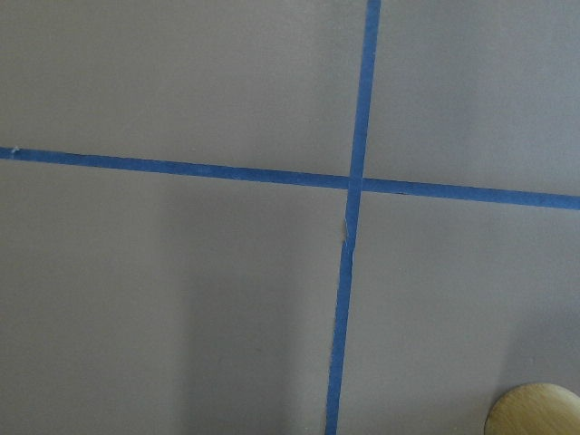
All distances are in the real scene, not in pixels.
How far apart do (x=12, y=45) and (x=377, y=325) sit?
380mm

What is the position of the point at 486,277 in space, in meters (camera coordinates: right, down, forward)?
(0.147, 0.047, 0.317)

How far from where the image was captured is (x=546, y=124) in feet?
1.020

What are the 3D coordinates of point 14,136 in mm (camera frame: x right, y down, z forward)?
(-233, -67, 353)

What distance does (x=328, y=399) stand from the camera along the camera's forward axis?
0.330 meters

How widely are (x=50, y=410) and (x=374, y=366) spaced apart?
0.898 ft

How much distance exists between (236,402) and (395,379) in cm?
12.7

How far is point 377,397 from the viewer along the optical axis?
0.326 metres

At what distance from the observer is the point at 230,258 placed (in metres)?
0.336

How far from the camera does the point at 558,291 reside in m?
0.312

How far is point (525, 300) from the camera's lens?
0.314 metres

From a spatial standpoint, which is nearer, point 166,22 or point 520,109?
point 520,109

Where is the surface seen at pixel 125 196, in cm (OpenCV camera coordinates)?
(-13.6, -1.6, 34.3)

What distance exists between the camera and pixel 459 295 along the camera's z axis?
1.046 ft

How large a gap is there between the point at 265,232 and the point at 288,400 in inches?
5.30

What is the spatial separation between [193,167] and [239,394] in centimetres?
18.7

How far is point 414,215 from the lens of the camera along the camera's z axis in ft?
1.054

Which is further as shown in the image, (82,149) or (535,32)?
(82,149)

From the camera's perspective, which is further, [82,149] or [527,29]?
[82,149]

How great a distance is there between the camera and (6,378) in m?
0.356

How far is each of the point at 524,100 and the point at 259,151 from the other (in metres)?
0.203
